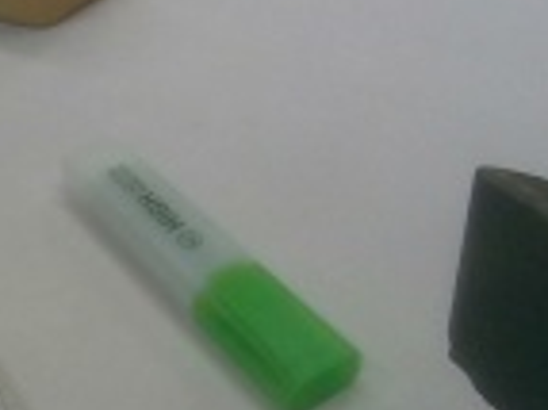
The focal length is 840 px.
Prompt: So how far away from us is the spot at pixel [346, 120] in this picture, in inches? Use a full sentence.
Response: The range from the camera to the spot at pixel [346, 120] is 12 inches.

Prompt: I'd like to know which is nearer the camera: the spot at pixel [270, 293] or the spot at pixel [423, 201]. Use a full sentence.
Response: Of the spot at pixel [270, 293] and the spot at pixel [423, 201], the one in front from the camera's view is the spot at pixel [270, 293].

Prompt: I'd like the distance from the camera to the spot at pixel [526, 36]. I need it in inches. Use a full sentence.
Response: The scene depth at the spot at pixel [526, 36] is 14 inches.

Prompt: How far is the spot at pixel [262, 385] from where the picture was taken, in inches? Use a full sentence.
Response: The camera's distance to the spot at pixel [262, 385] comes out to 8 inches.

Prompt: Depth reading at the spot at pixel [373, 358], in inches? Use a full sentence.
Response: The spot at pixel [373, 358] sits 9 inches from the camera.

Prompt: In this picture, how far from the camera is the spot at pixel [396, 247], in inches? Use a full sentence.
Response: The estimated depth of the spot at pixel [396, 247] from the camera is 10 inches.

